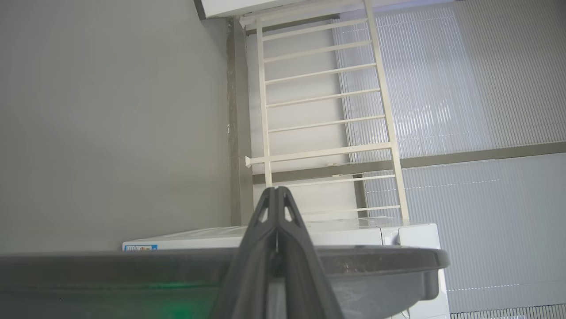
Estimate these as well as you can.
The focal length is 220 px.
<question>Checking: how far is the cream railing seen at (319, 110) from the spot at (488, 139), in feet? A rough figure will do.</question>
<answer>3 feet</answer>
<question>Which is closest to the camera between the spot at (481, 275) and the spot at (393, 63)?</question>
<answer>the spot at (481, 275)</answer>
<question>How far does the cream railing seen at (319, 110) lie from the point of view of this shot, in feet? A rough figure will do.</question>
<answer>5 feet</answer>
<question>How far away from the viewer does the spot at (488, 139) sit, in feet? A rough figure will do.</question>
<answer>4 feet</answer>
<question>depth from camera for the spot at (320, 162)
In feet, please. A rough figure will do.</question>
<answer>4 feet</answer>
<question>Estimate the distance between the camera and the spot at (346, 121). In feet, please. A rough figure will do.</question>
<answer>4 feet</answer>
